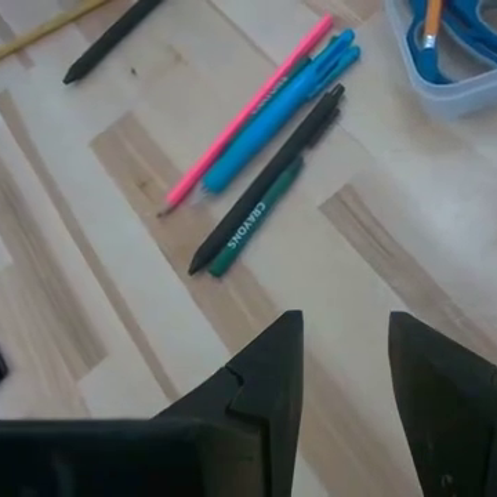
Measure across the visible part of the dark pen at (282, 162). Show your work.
Real size: about 14.4 cm
Endpoints: (191, 274), (344, 88)
Size in pixels = sqrt((344 - 191)^2 + (274 - 88)^2) = 241 px
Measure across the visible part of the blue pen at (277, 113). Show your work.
Real size: about 12.8 cm
Endpoints: (203, 186), (352, 42)
Size in pixels = sqrt((352 - 203)^2 + (186 - 42)^2) = 207 px
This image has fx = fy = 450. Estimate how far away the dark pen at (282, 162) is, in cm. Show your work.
Distance from the camera = focal length * real size / size in pixels = 450 * 14.4 / 241 = 26.9 cm
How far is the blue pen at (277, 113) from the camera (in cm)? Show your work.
Distance from the camera = focal length * real size / size in pixels = 450 * 12.8 / 207 = 27.8 cm
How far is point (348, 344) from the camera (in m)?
0.235
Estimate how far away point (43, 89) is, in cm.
33.9
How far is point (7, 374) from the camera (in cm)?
27.8
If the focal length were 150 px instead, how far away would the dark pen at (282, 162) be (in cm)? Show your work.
Distance from the camera = focal length * real size / size in pixels = 150 * 14.4 / 241 = 9.0 cm
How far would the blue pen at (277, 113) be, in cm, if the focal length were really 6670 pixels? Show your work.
Distance from the camera = focal length * real size / size in pixels = 6670 * 12.8 / 207 = 412.4 cm
